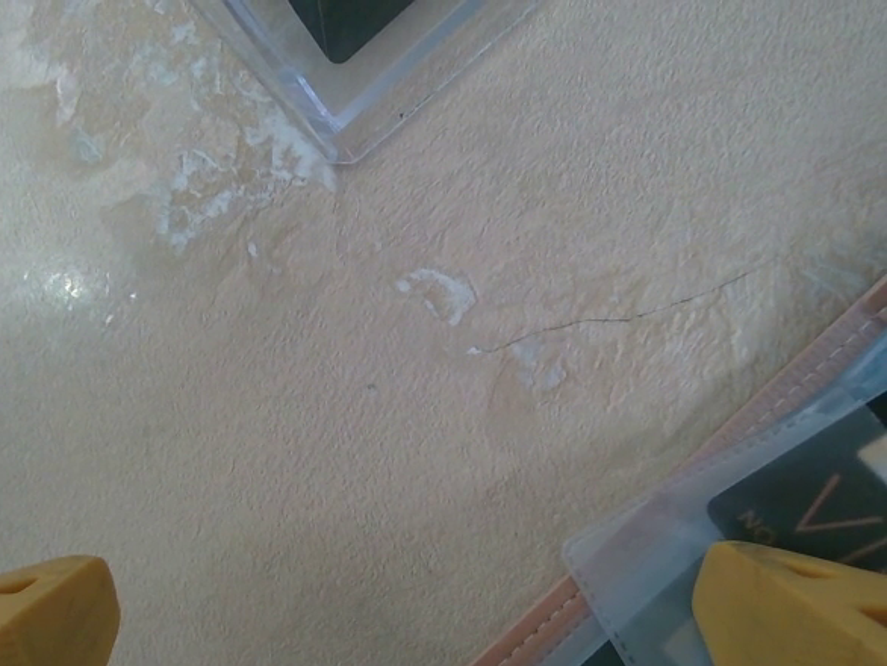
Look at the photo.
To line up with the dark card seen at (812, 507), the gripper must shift right.
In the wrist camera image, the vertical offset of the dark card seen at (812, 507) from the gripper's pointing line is 1.4 cm up.
